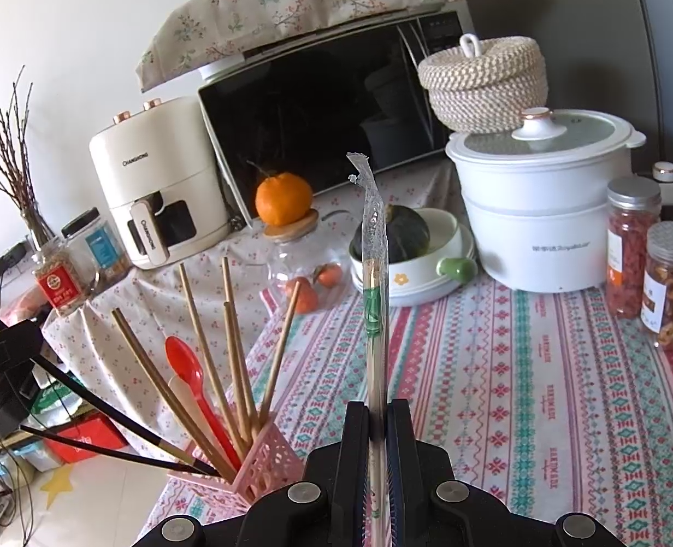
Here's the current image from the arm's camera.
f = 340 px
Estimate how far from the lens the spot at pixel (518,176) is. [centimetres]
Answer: 37.8 cm
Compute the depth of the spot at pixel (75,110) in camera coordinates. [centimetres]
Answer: 81.1 cm
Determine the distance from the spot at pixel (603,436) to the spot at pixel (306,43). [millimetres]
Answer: 651 mm
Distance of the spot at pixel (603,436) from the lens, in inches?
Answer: 10.6 in
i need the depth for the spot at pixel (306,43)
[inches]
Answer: 22.5 in
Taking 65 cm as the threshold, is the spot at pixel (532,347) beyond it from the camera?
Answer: No
